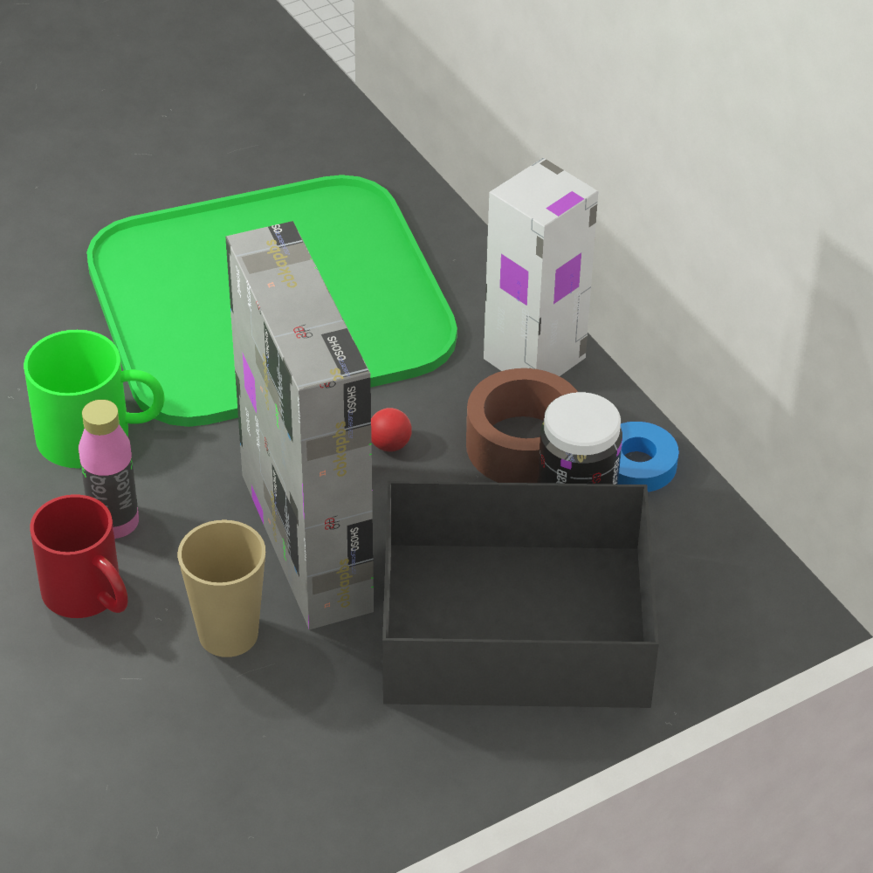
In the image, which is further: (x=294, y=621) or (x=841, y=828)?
(x=294, y=621)

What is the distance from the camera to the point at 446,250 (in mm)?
2329

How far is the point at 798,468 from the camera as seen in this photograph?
8.032 ft

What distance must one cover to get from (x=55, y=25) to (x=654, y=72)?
679mm

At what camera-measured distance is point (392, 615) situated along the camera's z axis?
1.990 m

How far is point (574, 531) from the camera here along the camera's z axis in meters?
2.032

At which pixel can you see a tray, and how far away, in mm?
(188,292), 2278 mm

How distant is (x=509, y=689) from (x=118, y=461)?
38.9cm

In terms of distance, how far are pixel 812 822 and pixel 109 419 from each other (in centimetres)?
68.0

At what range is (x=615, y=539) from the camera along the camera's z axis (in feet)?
6.687

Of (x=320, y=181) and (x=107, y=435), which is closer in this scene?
(x=107, y=435)

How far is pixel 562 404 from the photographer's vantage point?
2015 millimetres

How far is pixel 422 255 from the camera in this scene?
7.563ft

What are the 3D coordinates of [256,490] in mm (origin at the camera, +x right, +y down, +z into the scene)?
(-159, 47, 2058)

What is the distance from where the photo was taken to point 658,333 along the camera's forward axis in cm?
261.0

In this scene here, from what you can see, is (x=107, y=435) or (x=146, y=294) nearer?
(x=107, y=435)

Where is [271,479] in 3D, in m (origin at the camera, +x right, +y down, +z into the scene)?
(-0.140, 0.037, 1.974)

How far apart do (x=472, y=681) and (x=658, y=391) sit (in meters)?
0.829
